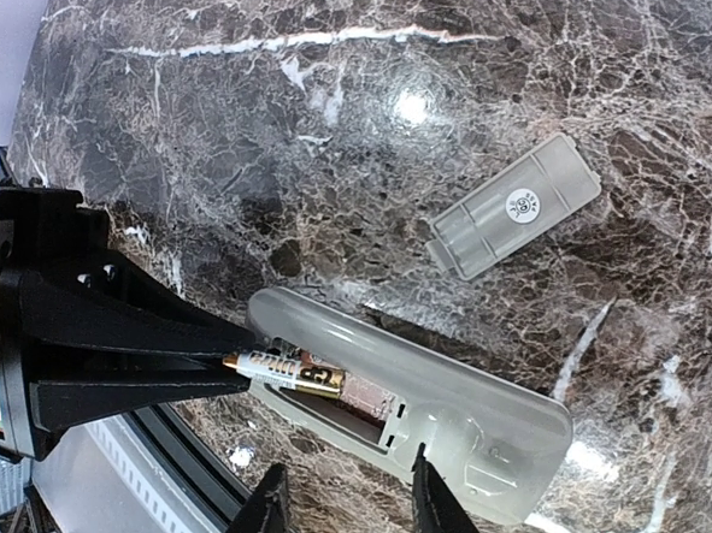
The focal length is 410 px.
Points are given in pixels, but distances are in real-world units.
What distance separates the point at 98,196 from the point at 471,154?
255mm

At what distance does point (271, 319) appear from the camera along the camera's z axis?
0.510 ft

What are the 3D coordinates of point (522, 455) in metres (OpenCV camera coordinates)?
(0.051, 0.057, 0.109)

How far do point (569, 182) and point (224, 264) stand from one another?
0.501 ft

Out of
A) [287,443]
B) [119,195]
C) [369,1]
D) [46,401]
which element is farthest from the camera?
[119,195]

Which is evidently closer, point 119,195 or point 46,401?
point 46,401

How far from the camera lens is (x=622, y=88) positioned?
106mm

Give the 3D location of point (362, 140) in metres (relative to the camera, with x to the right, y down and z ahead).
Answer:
(0.002, -0.048, 0.152)

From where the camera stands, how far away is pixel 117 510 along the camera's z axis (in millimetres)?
295

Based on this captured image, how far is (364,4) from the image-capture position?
5.75 inches

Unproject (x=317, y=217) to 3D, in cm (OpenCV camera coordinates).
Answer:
(-1.5, -2.0, 16.5)

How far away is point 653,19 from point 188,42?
0.224 metres

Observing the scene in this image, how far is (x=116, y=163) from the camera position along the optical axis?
0.239m

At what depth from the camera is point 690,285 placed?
3.95 inches

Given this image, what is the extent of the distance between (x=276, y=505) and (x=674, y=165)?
0.144 meters

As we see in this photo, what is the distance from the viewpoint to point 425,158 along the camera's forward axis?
0.141 meters

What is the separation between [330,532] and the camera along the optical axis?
6.93 inches

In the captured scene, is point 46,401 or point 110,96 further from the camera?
point 110,96

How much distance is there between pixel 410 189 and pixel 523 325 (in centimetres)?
6.1

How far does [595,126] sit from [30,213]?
0.189 m

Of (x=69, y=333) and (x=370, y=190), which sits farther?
(x=370, y=190)

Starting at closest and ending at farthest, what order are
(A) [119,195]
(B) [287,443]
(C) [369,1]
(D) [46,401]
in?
(D) [46,401], (C) [369,1], (B) [287,443], (A) [119,195]

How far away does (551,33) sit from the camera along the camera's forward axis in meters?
0.114
